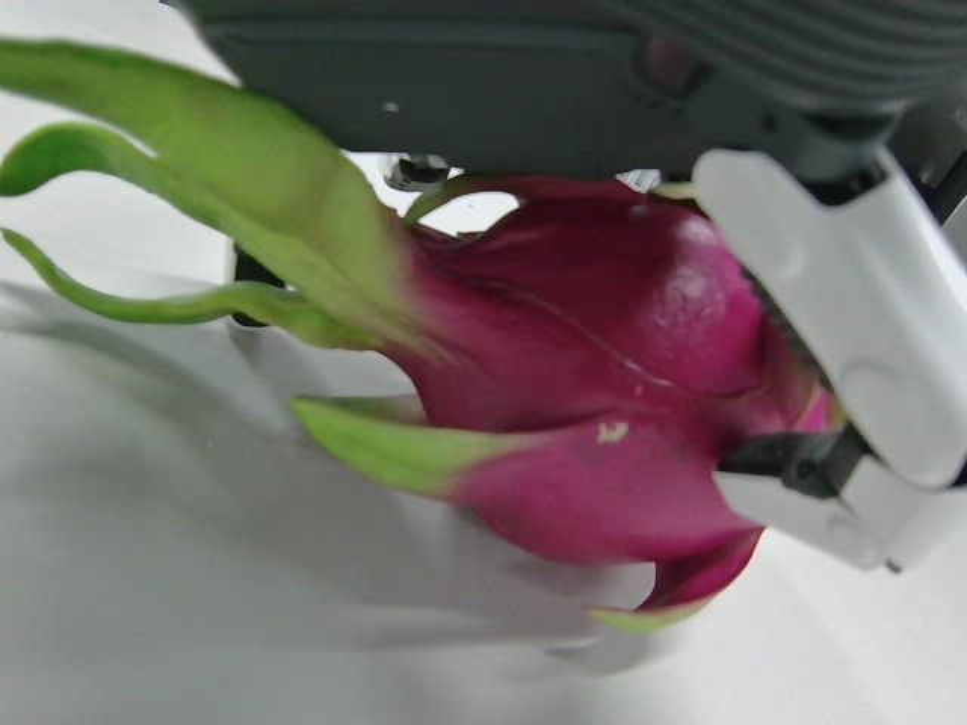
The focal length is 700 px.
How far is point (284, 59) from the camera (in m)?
0.083
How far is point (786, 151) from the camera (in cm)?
7.4
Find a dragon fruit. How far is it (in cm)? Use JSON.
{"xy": [590, 348], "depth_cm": 13.0}
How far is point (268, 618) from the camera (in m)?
0.139
